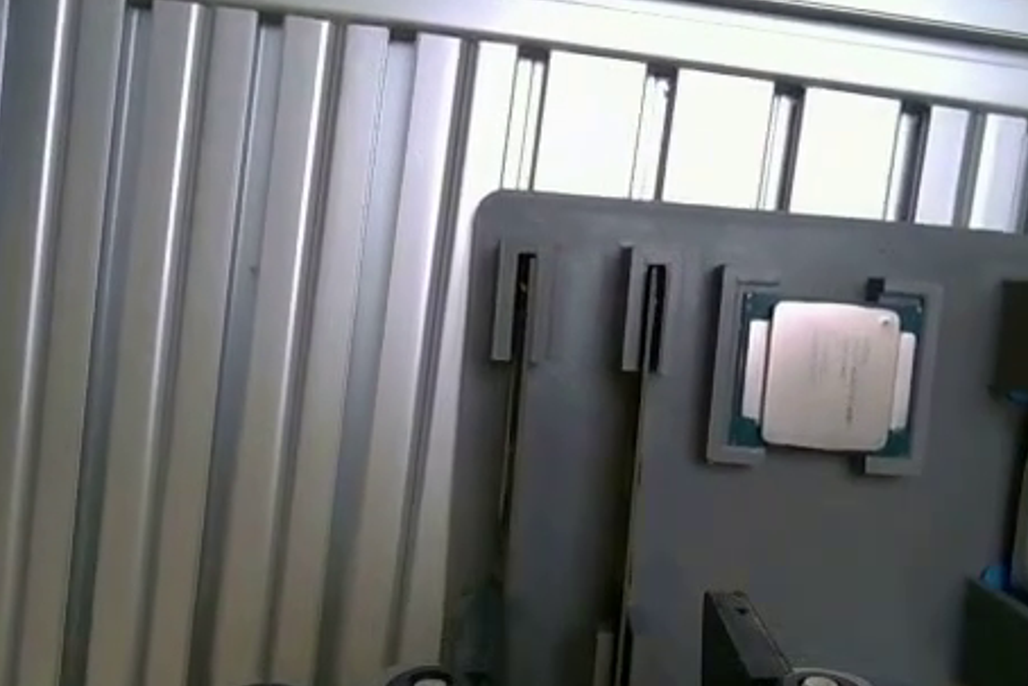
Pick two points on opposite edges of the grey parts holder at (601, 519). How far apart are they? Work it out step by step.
True size ≈ 17.0 cm
Edges: (455, 503), (1001, 549)
Size in the image = √((1001 - 455)² + (549 - 503)²) = 548 px
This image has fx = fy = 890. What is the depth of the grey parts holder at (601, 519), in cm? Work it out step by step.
Depth = focal length × true size / size in the image = 890 × 17.0 / 548 = 27.6 cm
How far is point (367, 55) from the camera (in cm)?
27.0
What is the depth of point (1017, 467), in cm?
27.2
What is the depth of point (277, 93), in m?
0.27
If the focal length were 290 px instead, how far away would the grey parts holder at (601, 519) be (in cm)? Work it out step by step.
Depth = focal length × true size / size in the image = 290 × 17.0 / 548 = 9.0 cm
